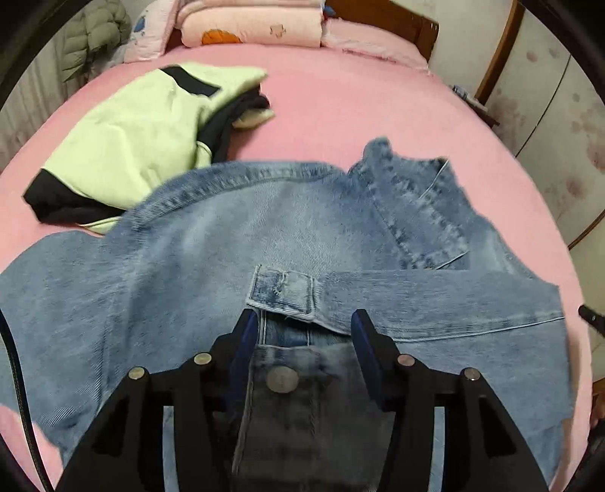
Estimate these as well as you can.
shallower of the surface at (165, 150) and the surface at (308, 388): the surface at (308, 388)
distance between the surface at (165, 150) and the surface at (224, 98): 3.6 in
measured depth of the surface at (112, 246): 5.4 in
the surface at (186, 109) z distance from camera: 7.8 in
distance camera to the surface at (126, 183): 6.4 in
